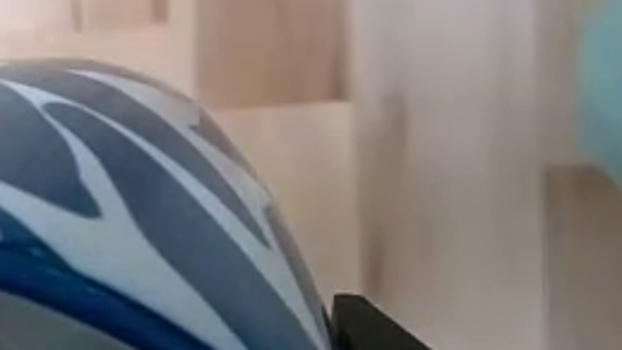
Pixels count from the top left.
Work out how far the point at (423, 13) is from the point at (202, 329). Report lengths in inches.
5.5 in

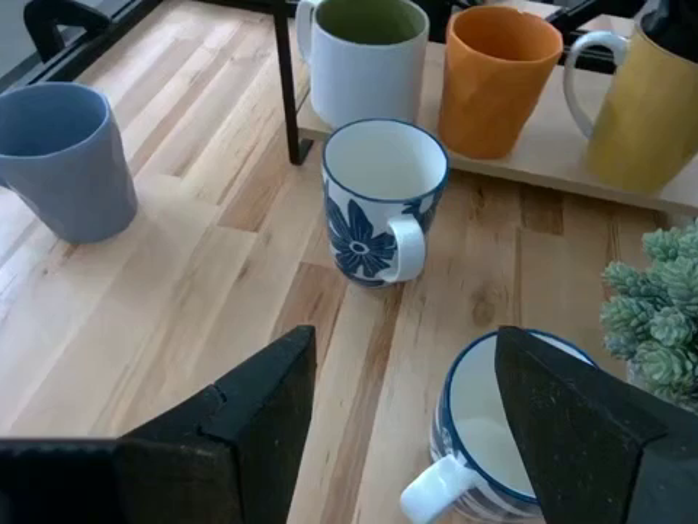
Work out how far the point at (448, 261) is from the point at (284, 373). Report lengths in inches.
13.3 in

